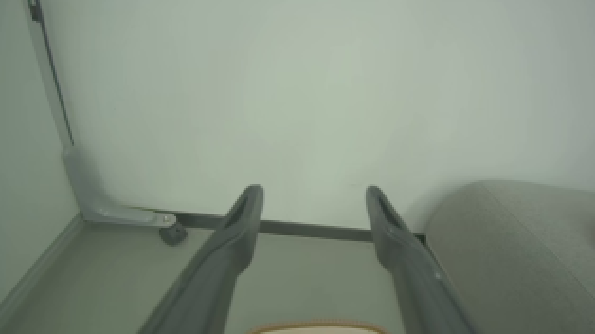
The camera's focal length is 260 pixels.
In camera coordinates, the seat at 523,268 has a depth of 43.3 cm.
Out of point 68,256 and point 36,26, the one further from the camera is point 68,256.
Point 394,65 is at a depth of 52.9 cm.
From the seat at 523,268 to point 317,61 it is 56.0 cm.
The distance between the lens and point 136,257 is 62.8 cm.
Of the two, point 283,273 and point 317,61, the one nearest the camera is point 317,61.
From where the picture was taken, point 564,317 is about 35.1 cm away.
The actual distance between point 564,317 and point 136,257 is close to 87.0 cm.
